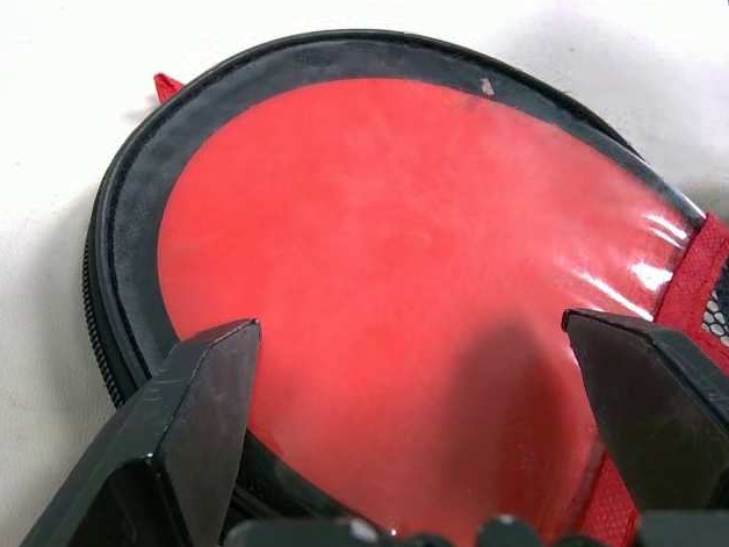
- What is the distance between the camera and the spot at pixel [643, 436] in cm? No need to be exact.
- It's 7 centimeters away.
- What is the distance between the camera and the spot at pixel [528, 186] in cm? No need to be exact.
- It's 14 centimeters away.
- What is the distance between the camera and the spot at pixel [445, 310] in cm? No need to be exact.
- It's 11 centimeters away.
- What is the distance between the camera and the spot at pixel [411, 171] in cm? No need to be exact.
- It's 14 centimeters away.
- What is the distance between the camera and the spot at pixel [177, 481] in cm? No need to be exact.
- It's 6 centimeters away.
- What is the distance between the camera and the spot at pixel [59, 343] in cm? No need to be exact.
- It's 11 centimeters away.
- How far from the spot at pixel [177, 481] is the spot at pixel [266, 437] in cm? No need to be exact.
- I'd say 3 centimeters.
